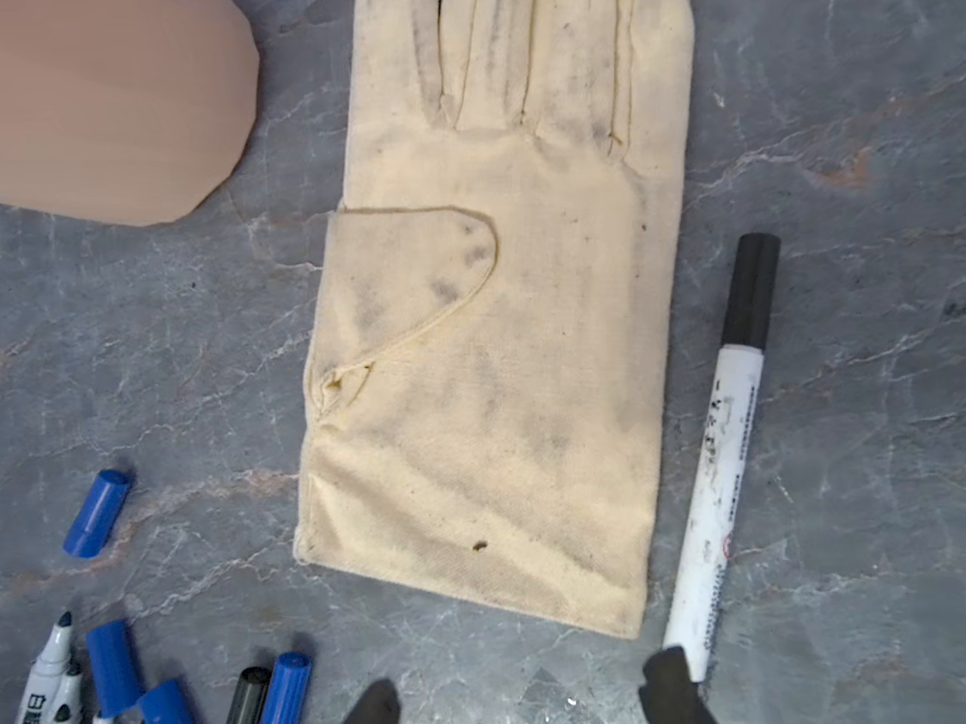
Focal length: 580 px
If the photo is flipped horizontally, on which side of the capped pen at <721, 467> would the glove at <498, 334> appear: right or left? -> right
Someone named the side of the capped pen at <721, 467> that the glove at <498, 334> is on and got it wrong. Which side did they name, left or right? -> right
